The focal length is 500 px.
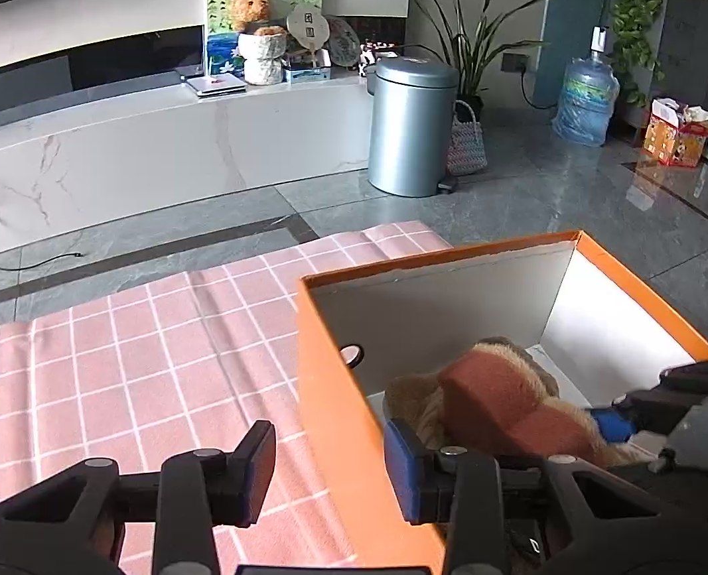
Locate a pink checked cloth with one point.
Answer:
[66, 375]

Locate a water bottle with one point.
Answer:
(586, 100)

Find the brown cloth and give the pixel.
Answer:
[414, 402]

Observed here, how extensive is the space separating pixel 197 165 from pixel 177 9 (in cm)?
51.4

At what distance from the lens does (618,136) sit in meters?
2.340

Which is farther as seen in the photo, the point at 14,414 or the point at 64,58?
the point at 64,58

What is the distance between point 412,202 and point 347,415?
1325mm

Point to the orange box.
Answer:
(331,388)

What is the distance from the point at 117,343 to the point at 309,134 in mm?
1226

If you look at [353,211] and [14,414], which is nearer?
[14,414]

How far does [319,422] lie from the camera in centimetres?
26.9

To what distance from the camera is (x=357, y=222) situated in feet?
4.473

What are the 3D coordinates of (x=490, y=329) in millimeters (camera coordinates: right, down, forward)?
(100, 30, 353)

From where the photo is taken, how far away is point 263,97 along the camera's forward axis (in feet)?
4.380

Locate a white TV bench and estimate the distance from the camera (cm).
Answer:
(99,156), 118.2 cm

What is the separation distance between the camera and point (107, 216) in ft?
4.228

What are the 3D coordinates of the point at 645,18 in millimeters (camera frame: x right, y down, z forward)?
(1447, -1350, 1871)

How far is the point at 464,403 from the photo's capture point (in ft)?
0.781

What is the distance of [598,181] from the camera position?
1.791 metres

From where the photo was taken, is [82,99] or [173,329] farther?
[82,99]

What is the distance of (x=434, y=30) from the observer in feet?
5.684

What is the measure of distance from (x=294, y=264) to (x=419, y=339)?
18.3 cm

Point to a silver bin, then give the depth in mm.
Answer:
(414, 127), 1378 mm
